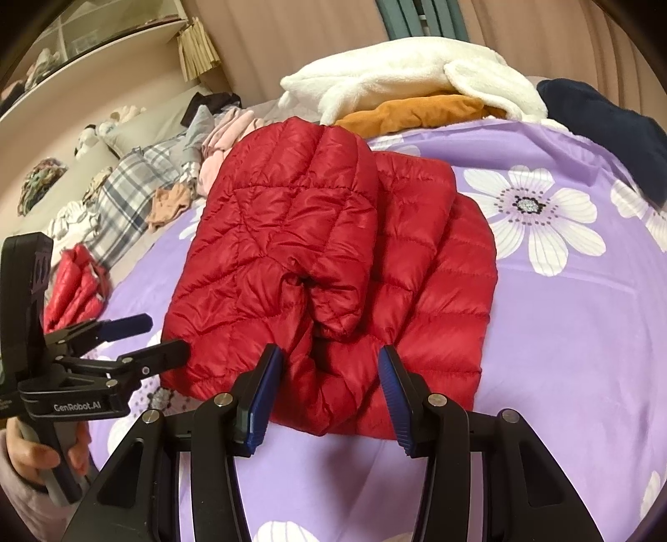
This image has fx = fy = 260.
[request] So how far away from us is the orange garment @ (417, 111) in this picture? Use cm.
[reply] 35.9 cm
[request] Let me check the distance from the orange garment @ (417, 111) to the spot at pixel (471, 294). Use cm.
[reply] 38.1 cm
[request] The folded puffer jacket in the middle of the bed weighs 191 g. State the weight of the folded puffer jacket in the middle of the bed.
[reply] 191 g
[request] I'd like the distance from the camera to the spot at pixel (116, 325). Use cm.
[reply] 16.2 cm
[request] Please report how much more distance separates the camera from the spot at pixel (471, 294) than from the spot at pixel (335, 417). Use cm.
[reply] 3.8 cm
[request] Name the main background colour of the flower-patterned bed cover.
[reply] Light purple
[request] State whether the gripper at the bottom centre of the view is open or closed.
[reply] The gripper is open.
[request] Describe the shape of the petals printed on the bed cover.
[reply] The petals are long ovals with rounded ends.
